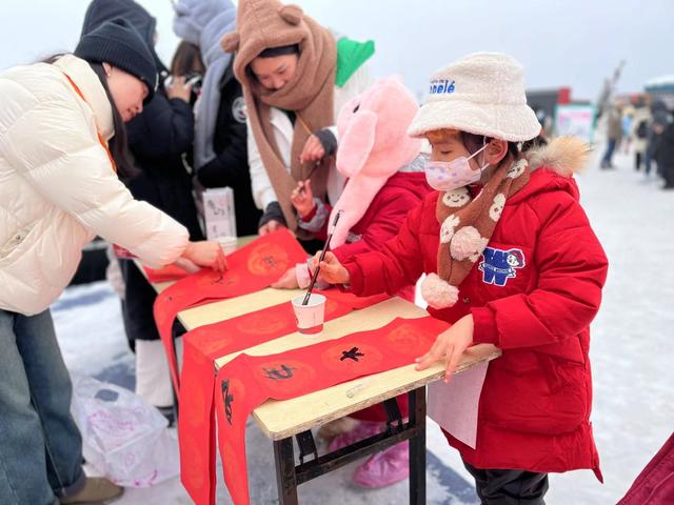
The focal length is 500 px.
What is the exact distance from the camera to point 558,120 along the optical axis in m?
11.4

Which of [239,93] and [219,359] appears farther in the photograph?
[239,93]

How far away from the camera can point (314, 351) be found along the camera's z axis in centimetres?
108

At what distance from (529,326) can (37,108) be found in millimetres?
1149

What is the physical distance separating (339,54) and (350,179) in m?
0.63

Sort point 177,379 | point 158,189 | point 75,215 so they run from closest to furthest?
point 75,215, point 177,379, point 158,189

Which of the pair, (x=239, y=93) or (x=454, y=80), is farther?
(x=239, y=93)

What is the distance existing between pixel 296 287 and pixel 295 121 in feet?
2.33

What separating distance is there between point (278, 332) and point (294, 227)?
0.65 metres

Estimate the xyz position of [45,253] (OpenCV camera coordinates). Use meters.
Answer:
(-0.73, 0.00, 1.25)

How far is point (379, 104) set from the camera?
54.7 inches

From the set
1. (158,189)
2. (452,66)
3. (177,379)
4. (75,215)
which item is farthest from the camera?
(158,189)

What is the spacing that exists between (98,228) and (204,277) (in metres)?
0.40

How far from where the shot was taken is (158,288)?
61.7 inches

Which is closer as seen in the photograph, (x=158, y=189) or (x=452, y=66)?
(x=452, y=66)

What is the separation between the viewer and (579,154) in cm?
105

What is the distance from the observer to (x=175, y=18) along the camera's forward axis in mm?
2225

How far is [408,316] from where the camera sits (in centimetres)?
124

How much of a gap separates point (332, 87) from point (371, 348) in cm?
107

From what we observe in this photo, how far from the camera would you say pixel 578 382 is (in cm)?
106

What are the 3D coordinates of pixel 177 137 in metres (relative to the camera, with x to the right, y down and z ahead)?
(-0.61, -0.44, 1.91)

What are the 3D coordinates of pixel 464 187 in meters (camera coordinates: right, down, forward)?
(0.29, -0.15, 1.14)

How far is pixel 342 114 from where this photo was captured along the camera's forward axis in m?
1.50
